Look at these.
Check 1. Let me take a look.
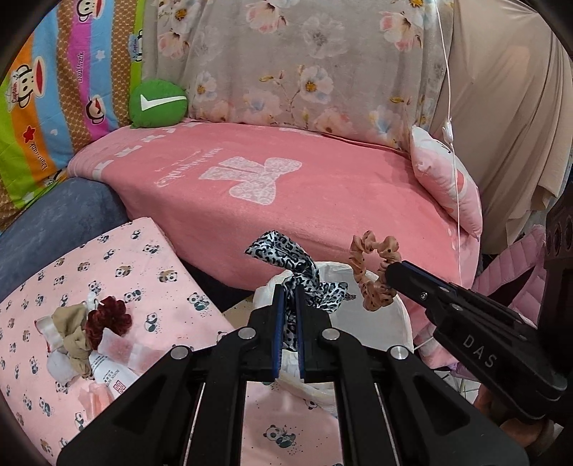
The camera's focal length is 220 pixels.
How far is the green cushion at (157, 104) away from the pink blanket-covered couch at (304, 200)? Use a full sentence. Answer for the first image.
In the real scene, the green cushion at (157, 104) and the pink blanket-covered couch at (304, 200) are separated by 1.020m, point to point.
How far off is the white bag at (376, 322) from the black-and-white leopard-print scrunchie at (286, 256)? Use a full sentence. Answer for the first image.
The distance of the black-and-white leopard-print scrunchie at (286, 256) from the white bag at (376, 322) is about 0.339m.
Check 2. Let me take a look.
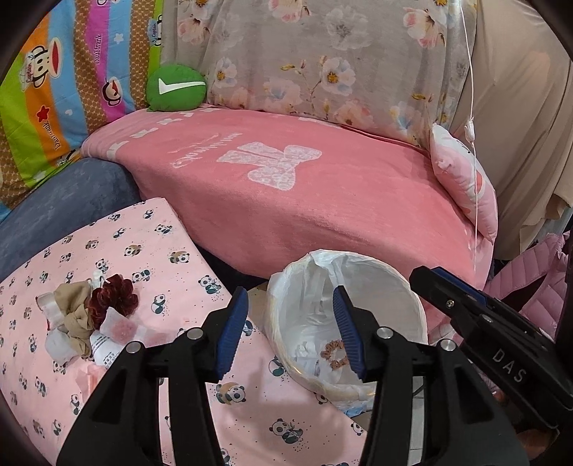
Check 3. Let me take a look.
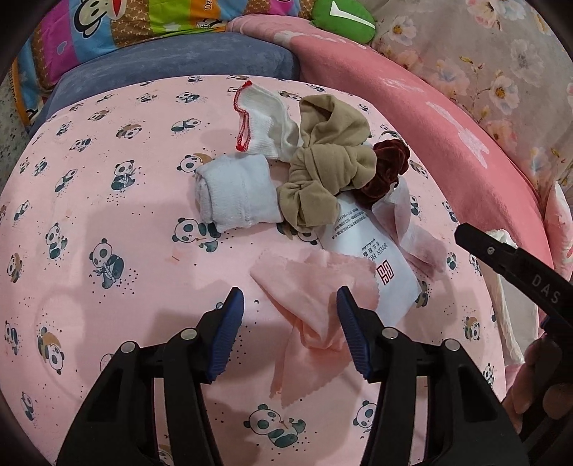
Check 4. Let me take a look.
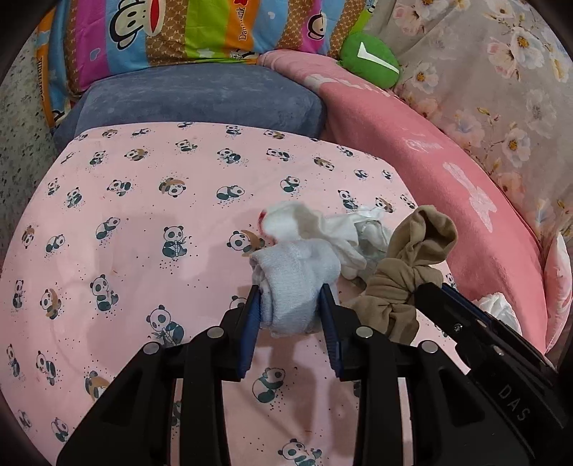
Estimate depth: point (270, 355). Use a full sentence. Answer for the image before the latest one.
Point (270, 355) sits 0.117m from the camera.
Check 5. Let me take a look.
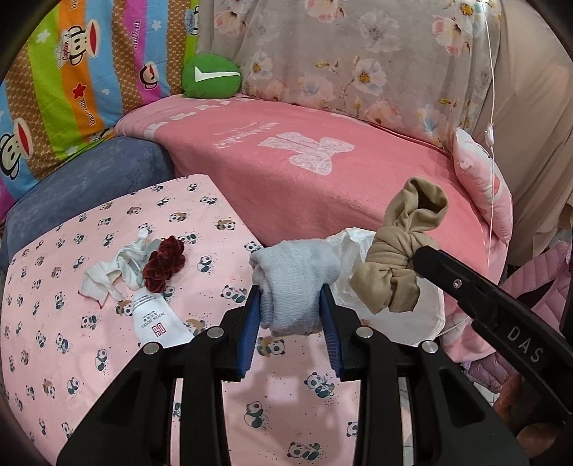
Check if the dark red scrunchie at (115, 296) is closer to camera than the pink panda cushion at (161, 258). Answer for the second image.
Yep
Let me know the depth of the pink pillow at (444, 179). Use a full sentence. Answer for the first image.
Relative to the camera, the pink pillow at (444, 179) sits at a depth of 0.533m.
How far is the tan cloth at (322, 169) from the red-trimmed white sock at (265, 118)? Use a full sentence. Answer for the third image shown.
Taking depth into account, the tan cloth at (322, 169) and the red-trimmed white sock at (265, 118) are 0.055m apart.
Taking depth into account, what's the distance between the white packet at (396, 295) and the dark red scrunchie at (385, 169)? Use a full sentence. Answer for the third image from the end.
The vector from the white packet at (396, 295) to the dark red scrunchie at (385, 169) has a length of 0.097m.
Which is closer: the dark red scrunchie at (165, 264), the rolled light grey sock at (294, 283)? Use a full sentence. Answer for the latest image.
Checking the dark red scrunchie at (165, 264) against the rolled light grey sock at (294, 283), the one with less depth is the rolled light grey sock.
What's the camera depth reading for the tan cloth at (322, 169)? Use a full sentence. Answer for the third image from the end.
The distance between the lens and the tan cloth at (322, 169) is 0.135m.
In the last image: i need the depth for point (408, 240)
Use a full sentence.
The distance between the camera and point (408, 240) comes out to 0.127m.
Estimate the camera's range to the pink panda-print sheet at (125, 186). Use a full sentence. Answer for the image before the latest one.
The image puts the pink panda-print sheet at (125, 186) at a depth of 0.206m.
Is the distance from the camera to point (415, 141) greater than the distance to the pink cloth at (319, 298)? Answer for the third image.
Yep
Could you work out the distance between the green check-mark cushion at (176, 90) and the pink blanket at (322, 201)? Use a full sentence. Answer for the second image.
The direct distance between the green check-mark cushion at (176, 90) and the pink blanket at (322, 201) works out to 1.045m.
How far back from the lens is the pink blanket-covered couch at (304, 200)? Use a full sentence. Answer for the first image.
The pink blanket-covered couch at (304, 200) appears at a camera distance of 0.493m.
